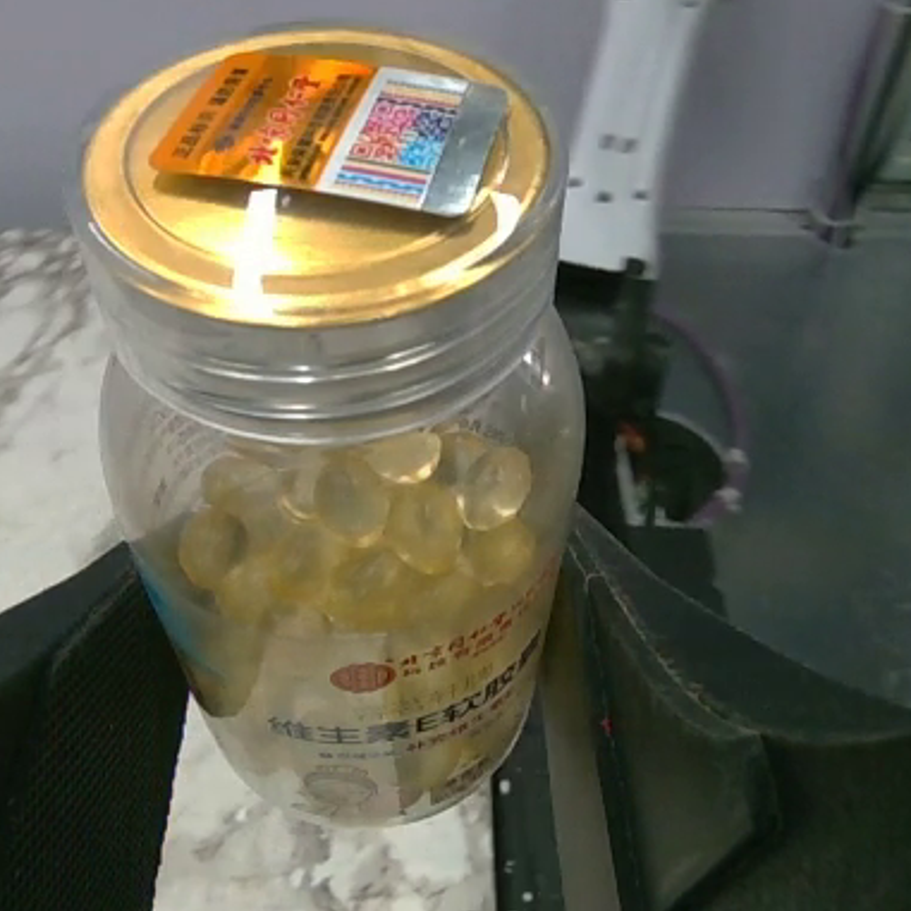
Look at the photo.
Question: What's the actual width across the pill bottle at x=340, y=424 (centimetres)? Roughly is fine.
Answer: 5cm.

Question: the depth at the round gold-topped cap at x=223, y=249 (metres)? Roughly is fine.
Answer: 0.06m.

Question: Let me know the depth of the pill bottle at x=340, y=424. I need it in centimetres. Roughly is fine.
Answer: 7cm.

